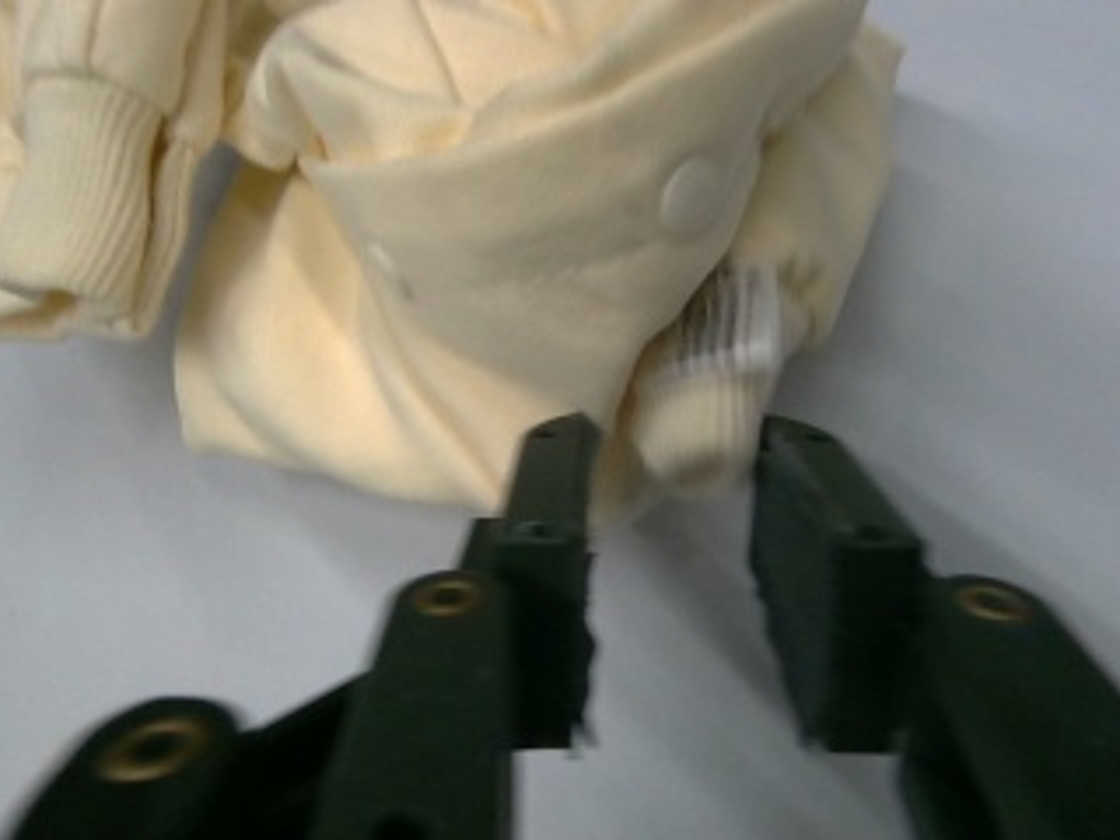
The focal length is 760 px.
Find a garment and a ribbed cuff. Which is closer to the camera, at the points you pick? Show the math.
Garment: pixel (523, 159), depth ~ 8.4 cm
Ribbed cuff: pixel (75, 222), depth ~ 11.7 cm
Compare the depths: 8.4 < 11.7
Closer to the camera: garment
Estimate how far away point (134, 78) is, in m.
0.119
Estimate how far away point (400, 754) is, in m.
0.052
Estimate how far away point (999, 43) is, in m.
0.175
